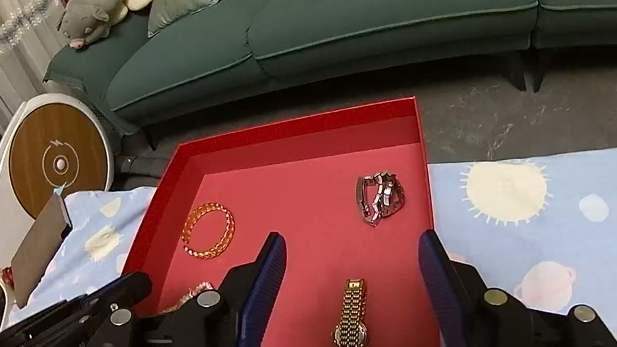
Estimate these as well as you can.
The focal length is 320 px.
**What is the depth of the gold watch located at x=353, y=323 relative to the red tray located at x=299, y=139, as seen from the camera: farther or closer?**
closer

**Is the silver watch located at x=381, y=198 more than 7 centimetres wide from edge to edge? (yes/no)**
no

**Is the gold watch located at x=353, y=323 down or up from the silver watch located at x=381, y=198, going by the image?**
down

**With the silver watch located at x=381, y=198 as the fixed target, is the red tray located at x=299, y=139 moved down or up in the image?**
down

